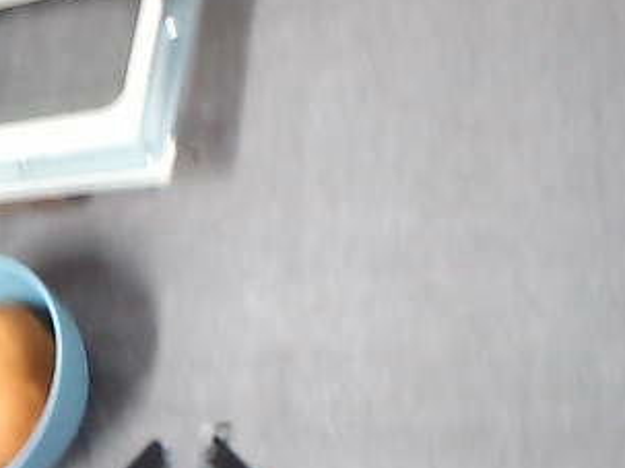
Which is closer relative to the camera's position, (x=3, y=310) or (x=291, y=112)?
(x=3, y=310)

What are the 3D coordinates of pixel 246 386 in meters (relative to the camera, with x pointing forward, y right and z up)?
(0.424, -0.030, -0.070)

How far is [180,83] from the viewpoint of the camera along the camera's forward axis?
1.466ft

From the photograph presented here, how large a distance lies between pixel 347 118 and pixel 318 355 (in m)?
0.119

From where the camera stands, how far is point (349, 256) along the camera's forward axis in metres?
0.430

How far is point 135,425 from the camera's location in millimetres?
437

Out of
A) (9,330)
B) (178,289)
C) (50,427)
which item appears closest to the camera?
(50,427)

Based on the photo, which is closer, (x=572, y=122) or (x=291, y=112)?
(x=572, y=122)

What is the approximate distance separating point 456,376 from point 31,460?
0.605ft

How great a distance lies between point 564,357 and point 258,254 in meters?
0.146

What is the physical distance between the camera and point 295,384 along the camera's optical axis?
415mm

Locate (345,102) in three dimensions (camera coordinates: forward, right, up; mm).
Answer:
(463, 16, 64)

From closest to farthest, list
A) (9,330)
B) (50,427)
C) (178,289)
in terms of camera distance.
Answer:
(50,427) < (9,330) < (178,289)

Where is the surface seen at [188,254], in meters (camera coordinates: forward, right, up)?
(0.463, -0.062, -0.010)

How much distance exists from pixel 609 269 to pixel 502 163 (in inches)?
2.59

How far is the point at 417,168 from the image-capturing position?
435mm

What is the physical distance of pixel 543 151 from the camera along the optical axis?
41.7cm

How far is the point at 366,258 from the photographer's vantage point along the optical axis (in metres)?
0.427

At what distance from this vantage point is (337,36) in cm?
47.9

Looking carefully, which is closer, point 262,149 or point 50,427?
point 50,427

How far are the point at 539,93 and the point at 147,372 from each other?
8.68 inches

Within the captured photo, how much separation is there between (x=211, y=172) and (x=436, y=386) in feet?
0.535

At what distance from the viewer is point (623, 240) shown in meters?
0.391
